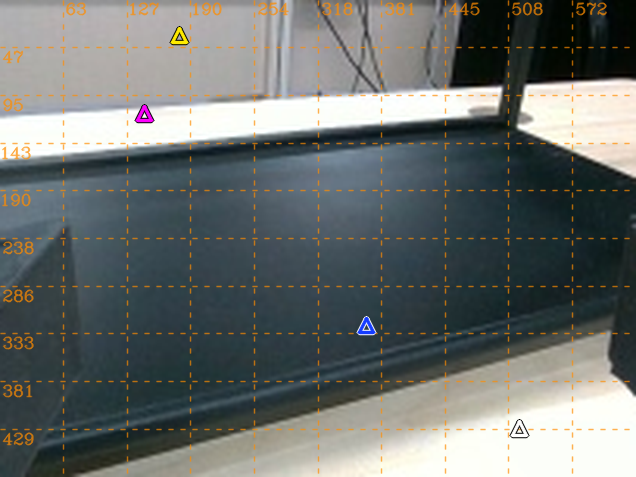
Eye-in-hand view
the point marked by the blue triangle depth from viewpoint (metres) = 0.206
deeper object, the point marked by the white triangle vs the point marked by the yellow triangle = point marked by the yellow triangle
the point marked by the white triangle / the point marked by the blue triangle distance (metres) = 0.051
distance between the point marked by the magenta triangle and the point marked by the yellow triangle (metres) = 1.131
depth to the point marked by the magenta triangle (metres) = 0.433
